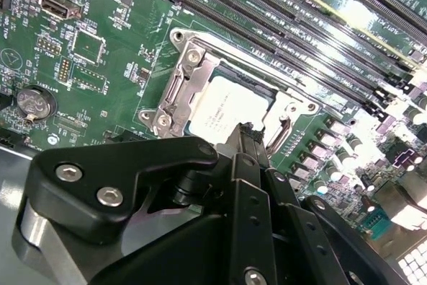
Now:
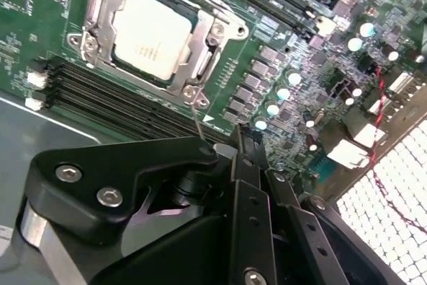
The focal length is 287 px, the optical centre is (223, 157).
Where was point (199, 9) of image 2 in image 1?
[277, 90]
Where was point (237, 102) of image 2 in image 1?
[302, 170]
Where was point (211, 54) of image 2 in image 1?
[282, 128]
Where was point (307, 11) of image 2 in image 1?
[376, 91]
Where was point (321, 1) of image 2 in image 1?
[394, 84]
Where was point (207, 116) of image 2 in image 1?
hidden
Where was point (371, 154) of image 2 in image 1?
out of view
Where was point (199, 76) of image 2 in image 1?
[268, 147]
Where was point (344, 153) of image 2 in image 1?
[407, 217]
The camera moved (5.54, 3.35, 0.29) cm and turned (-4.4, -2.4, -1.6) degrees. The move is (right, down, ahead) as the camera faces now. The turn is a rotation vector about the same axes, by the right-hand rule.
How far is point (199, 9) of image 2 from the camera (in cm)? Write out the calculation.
Match in image 1: (277, 90)
Lens distortion: small
Without the rotation = (277, 90) rotated by (4.4, 2.4, 1.6) degrees = (293, 67)
Shift in x = 293 − 199 = 94 px
Pixels from centre = 293 − 223 = 70 px
Depth = (focal length × move right − pixels from centre × move ahead) / shift = (287 × 5.54 − 70 × 0.29) / 94 = (1589.98 − 20.3) / 94 = 1569.68 / 94 = 16.7 cm
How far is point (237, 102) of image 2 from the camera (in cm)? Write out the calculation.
Match in image 1: (302, 170)
Lens distortion: small
Without the rotation = (302, 170) rotated by (4.4, 2.4, 1.6) degrees = (315, 150)
Shift in x = 315 − 237 = 78 px
Pixels from centre = 315 − 223 = 92 px
Depth = (focal length × move right − pixels from centre × move ahead) / shift = (287 × 5.54 − 92 × 0.29) / 78 = (1589.98 − 26.68) / 78 = 1563.3 / 78 = 20.0 cm
